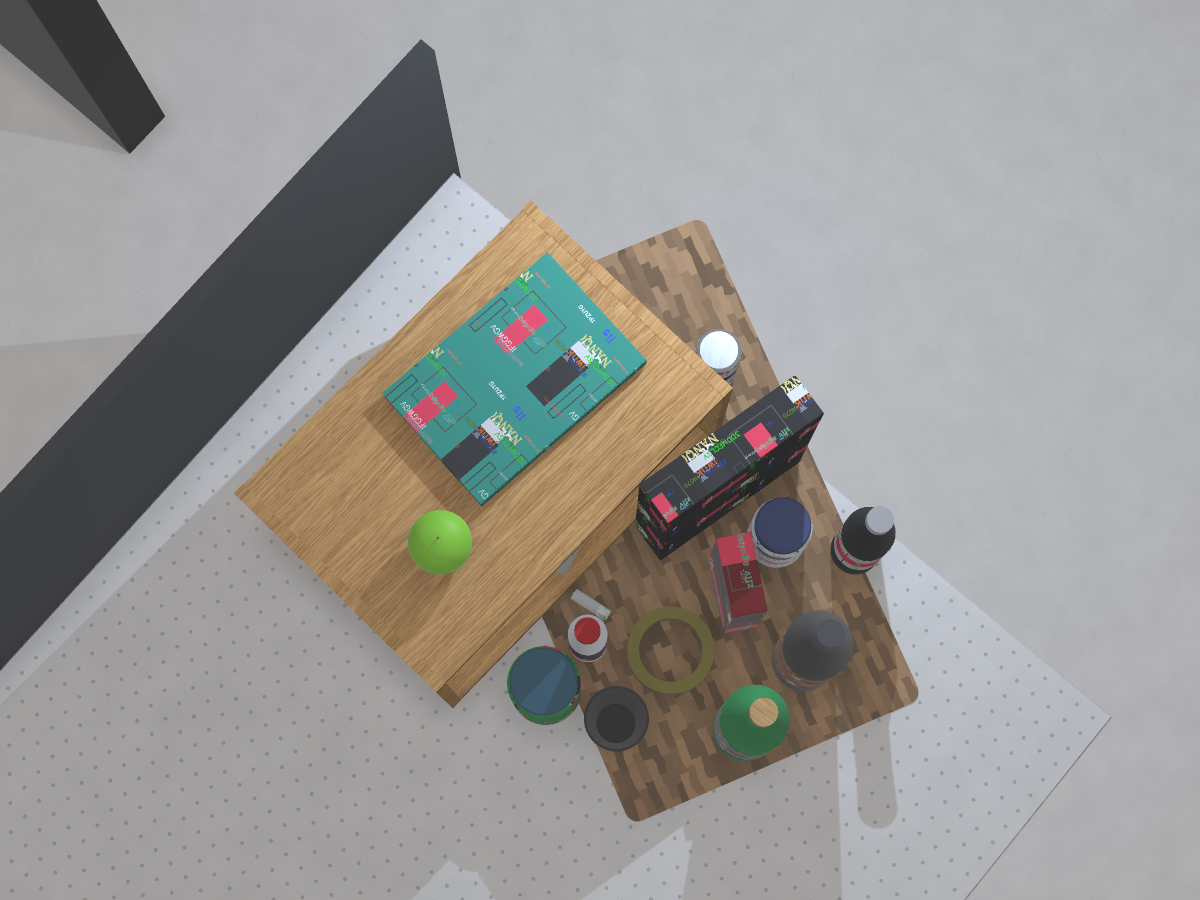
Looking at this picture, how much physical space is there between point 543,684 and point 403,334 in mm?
429

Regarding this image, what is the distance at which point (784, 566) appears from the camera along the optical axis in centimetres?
245.8

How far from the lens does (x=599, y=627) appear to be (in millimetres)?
2309

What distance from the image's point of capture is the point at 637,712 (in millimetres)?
2395

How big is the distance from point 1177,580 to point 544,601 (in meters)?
1.204

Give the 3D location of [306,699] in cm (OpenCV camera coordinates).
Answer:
(-35.2, 29.9, 243.6)

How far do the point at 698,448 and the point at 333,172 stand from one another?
0.496m

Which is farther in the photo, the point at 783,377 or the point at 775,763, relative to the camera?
the point at 783,377

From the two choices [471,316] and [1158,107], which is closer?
[471,316]

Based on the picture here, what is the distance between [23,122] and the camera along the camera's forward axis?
3.308 meters

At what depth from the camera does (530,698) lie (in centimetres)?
231.4

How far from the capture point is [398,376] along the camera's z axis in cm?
225.3

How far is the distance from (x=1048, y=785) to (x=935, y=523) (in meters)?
0.814

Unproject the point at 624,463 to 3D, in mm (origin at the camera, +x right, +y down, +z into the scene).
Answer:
(27, 15, 2233)

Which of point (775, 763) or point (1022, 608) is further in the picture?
point (1022, 608)

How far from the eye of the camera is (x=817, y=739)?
2.425m

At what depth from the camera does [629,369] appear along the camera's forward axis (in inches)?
88.04
